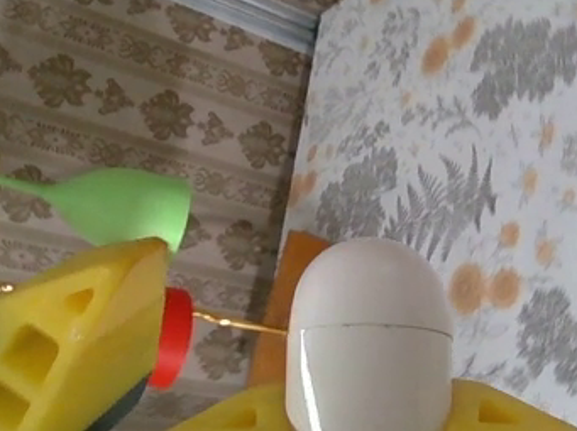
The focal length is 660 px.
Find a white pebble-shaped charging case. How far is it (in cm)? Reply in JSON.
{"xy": [366, 335], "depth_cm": 7.7}
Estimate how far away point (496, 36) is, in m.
0.565
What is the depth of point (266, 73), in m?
0.946
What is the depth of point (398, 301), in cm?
7.9
